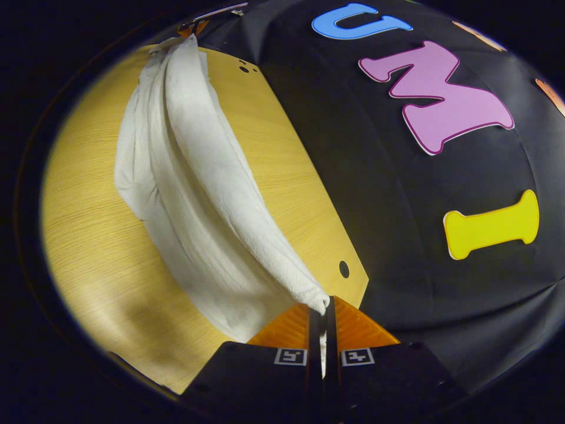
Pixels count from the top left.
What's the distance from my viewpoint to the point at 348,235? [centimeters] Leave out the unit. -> 67.1
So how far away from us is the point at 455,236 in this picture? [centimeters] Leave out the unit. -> 37.0
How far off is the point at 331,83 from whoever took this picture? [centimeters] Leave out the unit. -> 46.8
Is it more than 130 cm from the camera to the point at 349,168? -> No
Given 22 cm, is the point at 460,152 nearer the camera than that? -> No
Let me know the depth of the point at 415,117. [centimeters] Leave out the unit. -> 34.1
